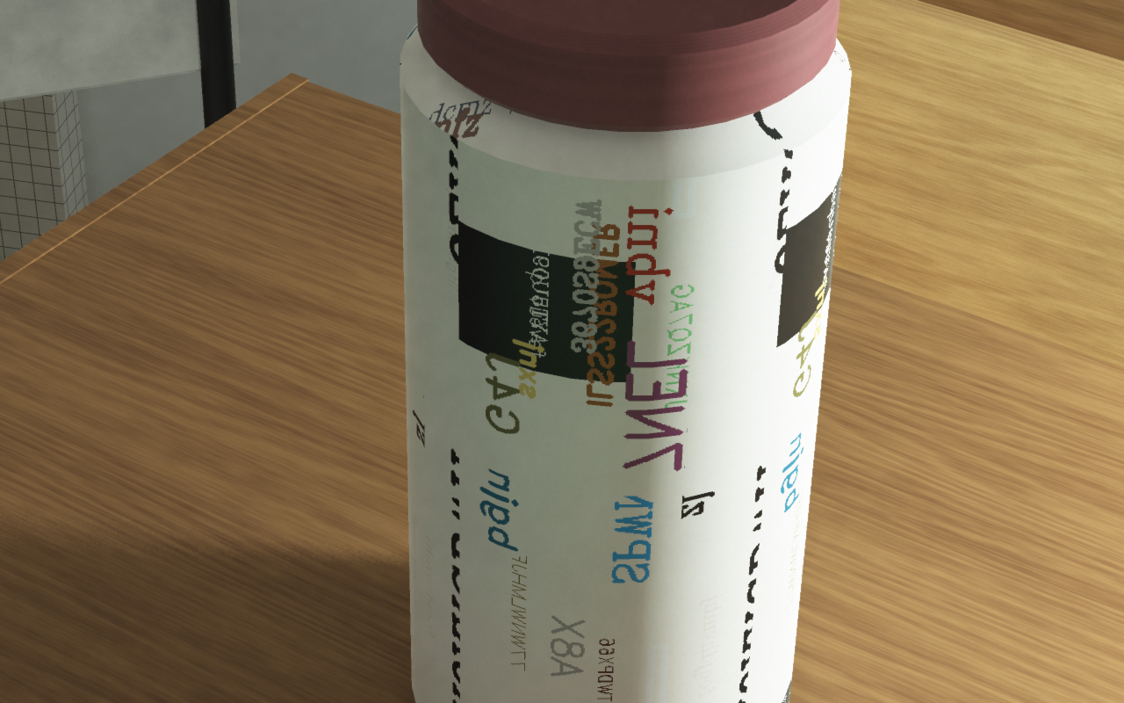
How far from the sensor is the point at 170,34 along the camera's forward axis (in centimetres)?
207.0

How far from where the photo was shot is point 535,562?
1.272ft

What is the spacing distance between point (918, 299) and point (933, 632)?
0.111 metres

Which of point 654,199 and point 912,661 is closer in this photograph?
point 654,199

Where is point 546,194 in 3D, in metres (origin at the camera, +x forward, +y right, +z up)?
(0.349, -0.002, 0.022)

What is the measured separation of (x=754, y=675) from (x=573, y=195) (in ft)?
0.340

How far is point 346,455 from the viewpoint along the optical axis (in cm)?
50.3

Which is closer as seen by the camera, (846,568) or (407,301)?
(407,301)

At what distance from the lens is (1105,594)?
1.550 ft

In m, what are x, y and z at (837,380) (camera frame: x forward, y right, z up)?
(0.527, 0.058, -0.006)

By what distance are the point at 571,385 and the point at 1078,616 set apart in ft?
0.479

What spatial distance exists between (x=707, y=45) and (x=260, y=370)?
21.0 centimetres

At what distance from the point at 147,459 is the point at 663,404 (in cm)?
16.5

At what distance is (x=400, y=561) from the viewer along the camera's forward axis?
47.6 cm

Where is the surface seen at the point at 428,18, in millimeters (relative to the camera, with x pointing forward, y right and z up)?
(355, -19, 47)

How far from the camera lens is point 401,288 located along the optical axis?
552 millimetres

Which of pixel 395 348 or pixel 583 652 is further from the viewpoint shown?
pixel 395 348

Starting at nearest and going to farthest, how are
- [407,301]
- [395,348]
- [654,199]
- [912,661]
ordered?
[654,199] < [407,301] < [912,661] < [395,348]

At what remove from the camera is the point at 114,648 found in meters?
0.455

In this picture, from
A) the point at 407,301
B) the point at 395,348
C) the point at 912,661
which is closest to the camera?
the point at 407,301

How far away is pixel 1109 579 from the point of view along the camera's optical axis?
476 mm

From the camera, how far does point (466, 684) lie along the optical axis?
41.2 cm

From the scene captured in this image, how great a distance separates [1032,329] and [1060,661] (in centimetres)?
32.2
